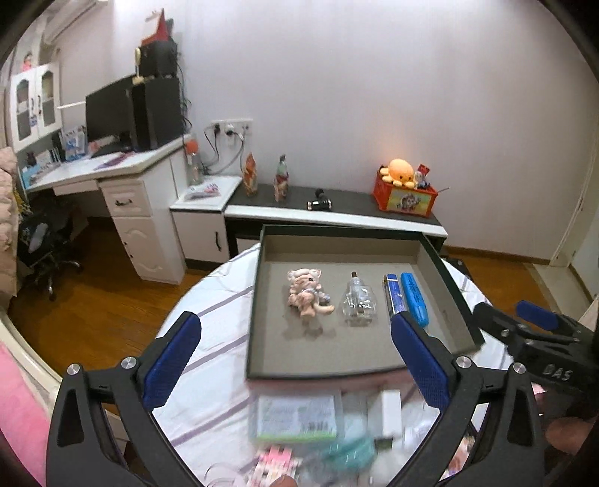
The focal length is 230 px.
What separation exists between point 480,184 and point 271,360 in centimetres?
174.4

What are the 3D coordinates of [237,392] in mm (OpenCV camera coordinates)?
(-61, 159, 210)

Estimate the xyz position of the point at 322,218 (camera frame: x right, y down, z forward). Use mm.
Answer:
(134, -134, 1079)

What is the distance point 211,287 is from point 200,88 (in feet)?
4.074

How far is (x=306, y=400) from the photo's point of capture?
18.4 centimetres

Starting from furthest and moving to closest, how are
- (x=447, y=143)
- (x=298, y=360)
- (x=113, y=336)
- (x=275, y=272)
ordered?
(x=447, y=143) → (x=113, y=336) → (x=275, y=272) → (x=298, y=360)

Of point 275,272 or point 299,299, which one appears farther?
point 275,272

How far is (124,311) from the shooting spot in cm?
101.8

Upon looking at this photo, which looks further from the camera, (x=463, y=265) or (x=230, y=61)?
(x=463, y=265)

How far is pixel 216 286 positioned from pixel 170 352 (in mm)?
263

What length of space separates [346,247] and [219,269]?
8.41 inches

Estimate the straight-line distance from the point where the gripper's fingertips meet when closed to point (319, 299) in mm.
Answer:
183

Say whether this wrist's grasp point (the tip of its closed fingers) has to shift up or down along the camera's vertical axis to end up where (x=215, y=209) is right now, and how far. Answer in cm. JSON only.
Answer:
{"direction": "up", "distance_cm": 21.2}

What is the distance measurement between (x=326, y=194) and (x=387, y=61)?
33.97 inches

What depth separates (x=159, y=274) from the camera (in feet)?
3.822

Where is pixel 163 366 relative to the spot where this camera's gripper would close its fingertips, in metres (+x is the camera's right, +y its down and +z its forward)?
(-0.048, 0.009, -0.064)

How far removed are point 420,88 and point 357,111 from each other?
16.52 inches

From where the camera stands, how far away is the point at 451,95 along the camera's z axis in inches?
35.06

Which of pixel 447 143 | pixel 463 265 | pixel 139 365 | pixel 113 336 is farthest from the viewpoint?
pixel 463 265

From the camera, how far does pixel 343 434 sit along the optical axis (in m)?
0.156

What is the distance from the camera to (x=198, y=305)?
29.6 cm

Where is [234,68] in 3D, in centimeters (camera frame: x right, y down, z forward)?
(-32.1, -95.7, 93.6)

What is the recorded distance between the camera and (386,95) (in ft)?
3.212

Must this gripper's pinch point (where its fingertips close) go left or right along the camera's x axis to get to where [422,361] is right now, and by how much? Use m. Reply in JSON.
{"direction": "right", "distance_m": 0.051}

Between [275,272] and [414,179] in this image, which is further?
[414,179]

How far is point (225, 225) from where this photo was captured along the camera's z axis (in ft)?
3.705

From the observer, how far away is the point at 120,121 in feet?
3.064
